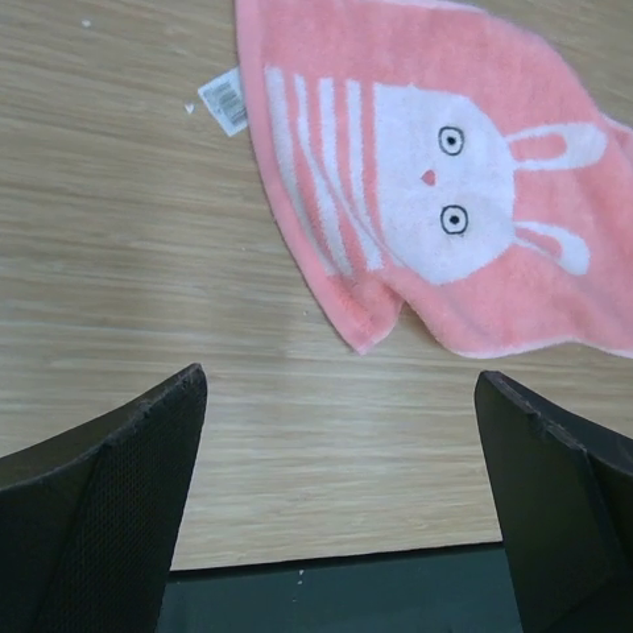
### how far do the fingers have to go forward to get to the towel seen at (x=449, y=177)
The towel seen at (x=449, y=177) lies ahead of the gripper tips, along the gripper axis, by 0.211 m.

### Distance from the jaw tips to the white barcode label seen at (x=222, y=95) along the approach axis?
Only counting the approach direction, the white barcode label seen at (x=222, y=95) is forward of the fingertip plane by 0.205 m.

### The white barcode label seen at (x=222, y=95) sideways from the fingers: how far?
The lateral shift required before the jaws line up with the white barcode label seen at (x=222, y=95) is 0.072 m to the left.

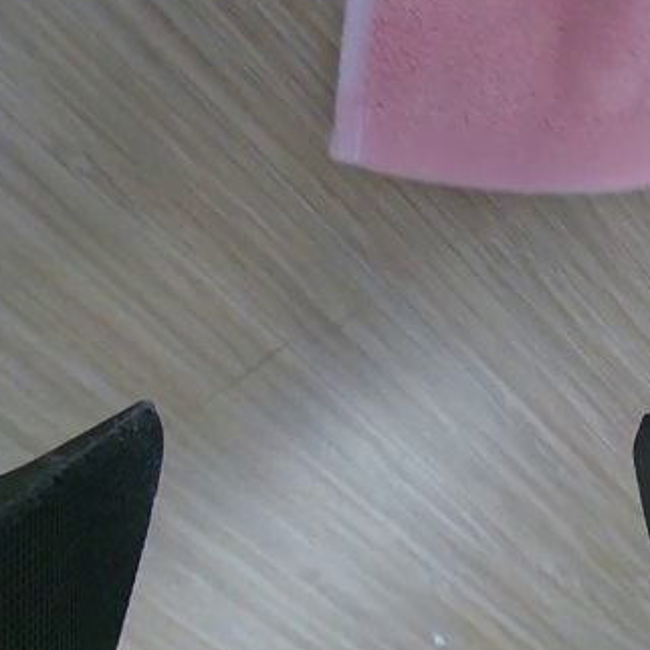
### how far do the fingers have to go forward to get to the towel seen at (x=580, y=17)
The towel seen at (x=580, y=17) lies ahead of the gripper tips, along the gripper axis, by 0.086 m.

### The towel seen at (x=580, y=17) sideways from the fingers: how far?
The lateral shift required before the jaws line up with the towel seen at (x=580, y=17) is 0.039 m to the right.

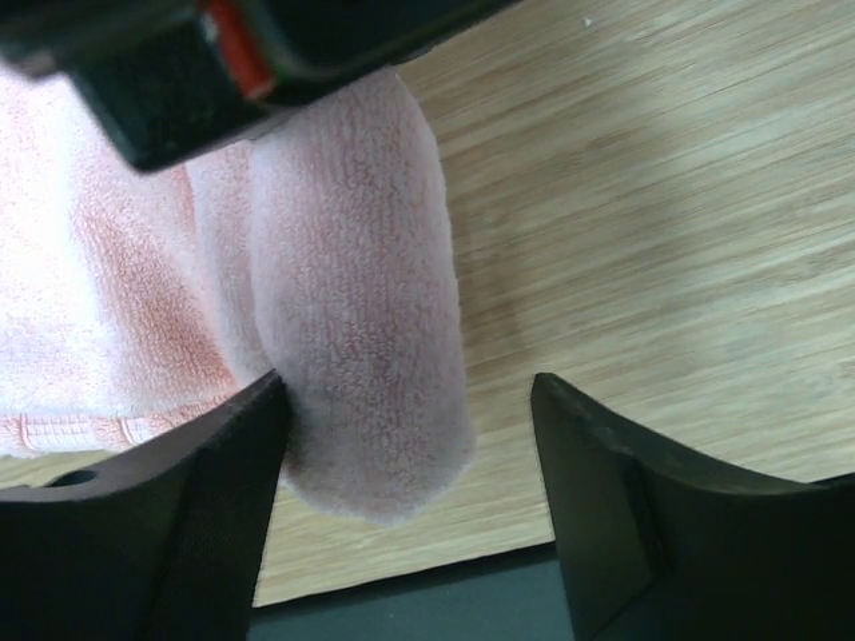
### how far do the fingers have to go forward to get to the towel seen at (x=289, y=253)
The towel seen at (x=289, y=253) lies ahead of the gripper tips, along the gripper axis, by 0.007 m.

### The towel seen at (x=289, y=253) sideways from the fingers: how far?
The lateral shift required before the jaws line up with the towel seen at (x=289, y=253) is 0.028 m to the left.

